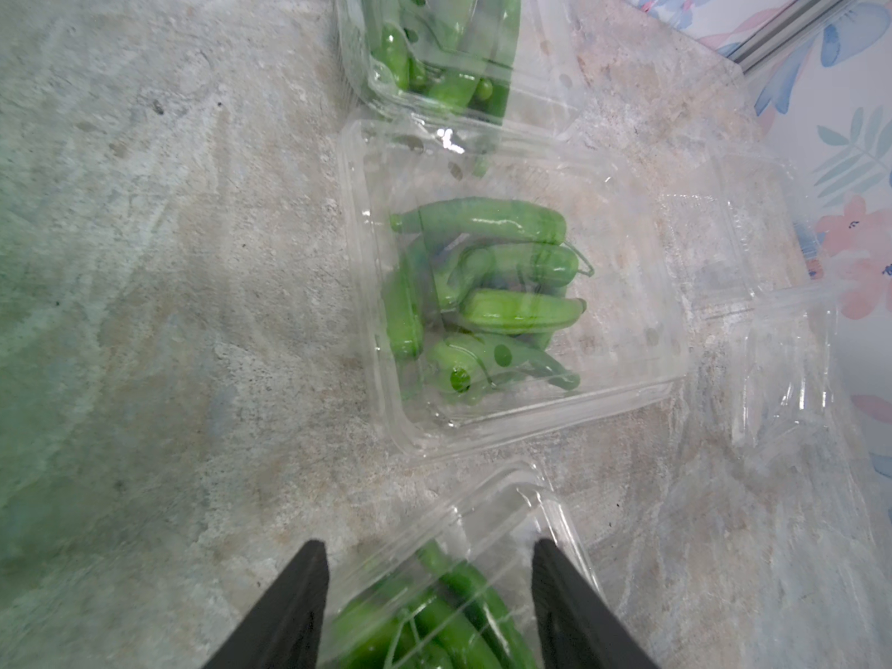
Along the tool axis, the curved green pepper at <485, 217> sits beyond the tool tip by 14 centimeters.
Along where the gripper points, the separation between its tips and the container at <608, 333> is 19 centimeters.
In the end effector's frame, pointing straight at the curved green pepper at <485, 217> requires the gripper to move up.
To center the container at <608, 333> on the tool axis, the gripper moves 13 centimeters right and 3 centimeters down.
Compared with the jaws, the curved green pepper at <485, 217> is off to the right.
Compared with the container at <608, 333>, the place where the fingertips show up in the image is lower.
